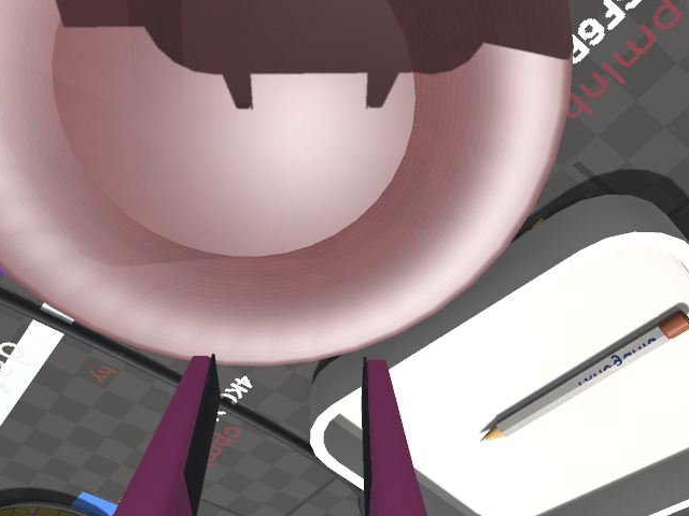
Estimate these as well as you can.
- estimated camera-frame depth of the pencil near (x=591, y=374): 267 millimeters
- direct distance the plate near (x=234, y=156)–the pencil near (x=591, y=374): 173 millimeters
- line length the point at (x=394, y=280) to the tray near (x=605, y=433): 146 millimeters
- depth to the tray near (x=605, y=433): 300 millimeters
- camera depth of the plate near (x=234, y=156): 210 millimeters
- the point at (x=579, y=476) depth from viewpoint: 319 millimeters
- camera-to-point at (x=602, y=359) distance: 266 millimeters
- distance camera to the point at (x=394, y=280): 231 millimeters
